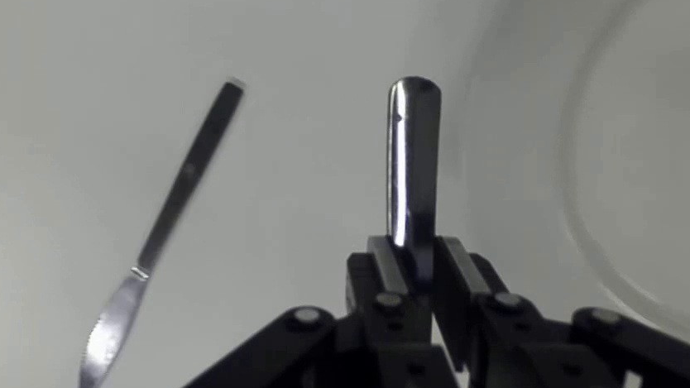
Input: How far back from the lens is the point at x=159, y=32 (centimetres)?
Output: 27.2 cm.
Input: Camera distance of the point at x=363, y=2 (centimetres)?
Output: 25.7 cm.
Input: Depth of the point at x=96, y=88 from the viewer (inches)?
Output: 11.1 in.
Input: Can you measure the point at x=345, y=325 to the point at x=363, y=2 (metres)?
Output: 0.174 m.
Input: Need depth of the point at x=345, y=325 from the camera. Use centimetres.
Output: 12.6 cm.
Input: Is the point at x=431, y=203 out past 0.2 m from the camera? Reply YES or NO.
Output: NO.
